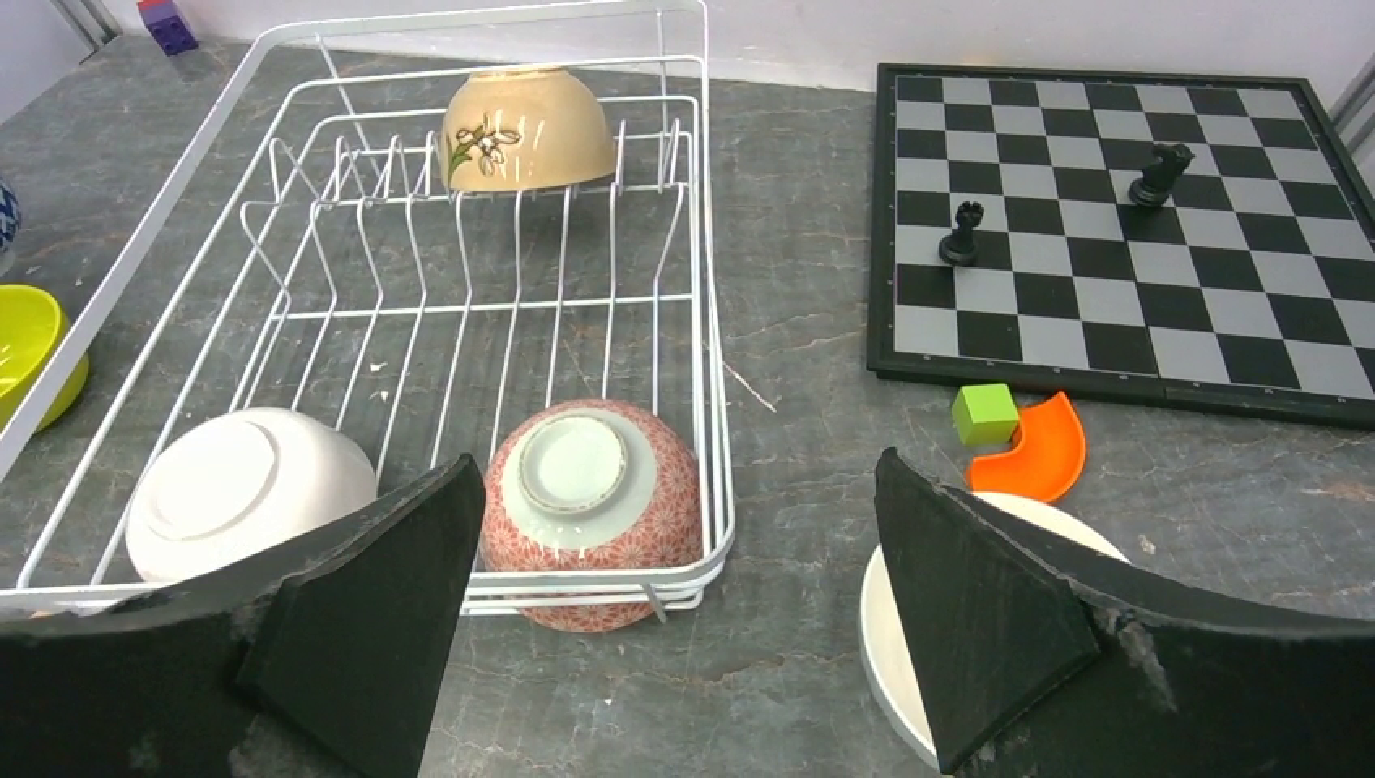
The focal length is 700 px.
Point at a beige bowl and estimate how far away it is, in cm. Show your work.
Pixel: (527, 133)
Opposite edges: (442, 137), (605, 121)
Apparent span = √((605 − 442)² + (137 − 121)²) = 164 px
True span ≈ 9.9 cm
Distance from the camera = focal length × true span / apparent span = 700 × 9.9 / 164 = 42.3 cm
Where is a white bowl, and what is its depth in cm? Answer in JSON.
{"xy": [260, 477], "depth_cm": 31.3}
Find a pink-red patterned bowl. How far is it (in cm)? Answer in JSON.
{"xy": [594, 495], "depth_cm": 29.7}
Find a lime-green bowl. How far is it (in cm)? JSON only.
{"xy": [36, 324], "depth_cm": 45.0}
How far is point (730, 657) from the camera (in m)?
0.332
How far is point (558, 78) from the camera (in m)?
0.424
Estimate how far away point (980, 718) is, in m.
0.097
